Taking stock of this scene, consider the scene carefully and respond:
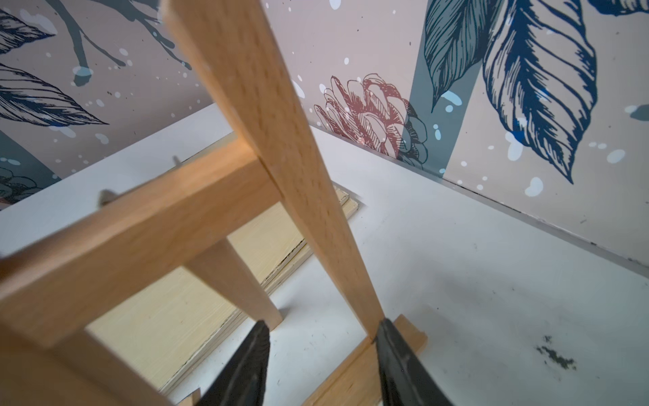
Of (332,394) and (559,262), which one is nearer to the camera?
(332,394)

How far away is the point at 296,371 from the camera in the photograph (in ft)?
0.739

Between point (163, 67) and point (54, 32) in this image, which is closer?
point (54, 32)

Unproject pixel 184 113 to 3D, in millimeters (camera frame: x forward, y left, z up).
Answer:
(648, 393, 230)

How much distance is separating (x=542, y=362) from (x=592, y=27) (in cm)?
29.5

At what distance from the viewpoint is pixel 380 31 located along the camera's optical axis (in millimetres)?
342

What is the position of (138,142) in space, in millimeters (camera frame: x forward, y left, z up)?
(536, 435, 127)

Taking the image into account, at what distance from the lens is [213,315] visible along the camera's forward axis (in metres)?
0.244

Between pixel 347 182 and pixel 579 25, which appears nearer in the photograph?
pixel 579 25

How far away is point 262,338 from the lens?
8.4 cm

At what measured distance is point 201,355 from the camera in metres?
0.233

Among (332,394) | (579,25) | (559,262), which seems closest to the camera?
(332,394)

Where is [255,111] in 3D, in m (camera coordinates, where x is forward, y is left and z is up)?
(0.058, 0.017, 0.021)

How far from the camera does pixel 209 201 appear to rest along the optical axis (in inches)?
2.45

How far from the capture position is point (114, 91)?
523 millimetres

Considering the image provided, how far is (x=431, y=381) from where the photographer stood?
64 millimetres

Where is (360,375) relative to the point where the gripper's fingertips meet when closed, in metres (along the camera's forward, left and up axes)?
(0.084, -0.029, -0.077)

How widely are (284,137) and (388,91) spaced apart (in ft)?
1.228

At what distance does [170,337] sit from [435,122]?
435mm

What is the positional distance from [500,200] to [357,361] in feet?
1.047

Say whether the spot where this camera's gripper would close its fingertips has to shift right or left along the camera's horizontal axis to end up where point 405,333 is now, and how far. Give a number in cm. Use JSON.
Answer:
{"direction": "right", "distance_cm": 7.1}

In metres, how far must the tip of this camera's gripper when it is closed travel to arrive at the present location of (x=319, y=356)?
0.167

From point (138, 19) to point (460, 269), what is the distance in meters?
0.764

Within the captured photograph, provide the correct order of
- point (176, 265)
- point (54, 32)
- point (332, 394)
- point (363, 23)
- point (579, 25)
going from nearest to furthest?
point (176, 265)
point (332, 394)
point (579, 25)
point (363, 23)
point (54, 32)

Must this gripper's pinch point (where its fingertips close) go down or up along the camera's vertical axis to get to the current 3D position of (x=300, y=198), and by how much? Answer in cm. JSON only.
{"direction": "up", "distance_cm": 5.1}

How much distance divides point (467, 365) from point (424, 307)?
0.056 metres

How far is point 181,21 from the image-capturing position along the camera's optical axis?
44 mm
